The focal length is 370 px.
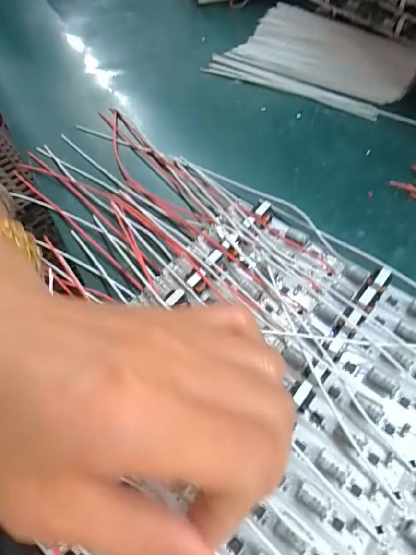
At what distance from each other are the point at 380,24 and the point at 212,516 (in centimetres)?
36.0

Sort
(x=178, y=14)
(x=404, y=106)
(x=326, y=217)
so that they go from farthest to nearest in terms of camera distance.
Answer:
(x=178, y=14) → (x=404, y=106) → (x=326, y=217)

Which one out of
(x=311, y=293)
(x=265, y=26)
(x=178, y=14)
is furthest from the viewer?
(x=178, y=14)

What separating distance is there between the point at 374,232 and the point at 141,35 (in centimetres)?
27.5

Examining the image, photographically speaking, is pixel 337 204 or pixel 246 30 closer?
pixel 337 204

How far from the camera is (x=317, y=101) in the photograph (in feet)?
0.918

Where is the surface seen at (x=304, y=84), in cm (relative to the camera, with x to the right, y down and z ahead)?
(7.5, -15.0, 28.6)

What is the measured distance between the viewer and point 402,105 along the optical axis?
269mm

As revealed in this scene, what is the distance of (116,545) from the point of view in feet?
0.359

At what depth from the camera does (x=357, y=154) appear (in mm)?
251

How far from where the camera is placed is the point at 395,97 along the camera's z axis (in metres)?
0.272

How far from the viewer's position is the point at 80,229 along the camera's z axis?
233 mm

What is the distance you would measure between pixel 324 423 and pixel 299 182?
14.7cm

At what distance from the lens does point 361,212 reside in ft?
0.745

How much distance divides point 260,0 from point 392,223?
0.854 ft

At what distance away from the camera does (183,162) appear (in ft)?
0.824

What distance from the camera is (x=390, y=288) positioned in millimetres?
198

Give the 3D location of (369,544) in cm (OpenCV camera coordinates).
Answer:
(6.3, 10.5, 14.8)

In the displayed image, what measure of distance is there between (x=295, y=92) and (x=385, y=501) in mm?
268

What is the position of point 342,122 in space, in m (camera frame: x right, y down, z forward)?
(0.098, -0.112, 0.267)

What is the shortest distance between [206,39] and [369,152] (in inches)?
6.95

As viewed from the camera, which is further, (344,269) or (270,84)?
(270,84)

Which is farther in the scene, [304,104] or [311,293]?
[304,104]
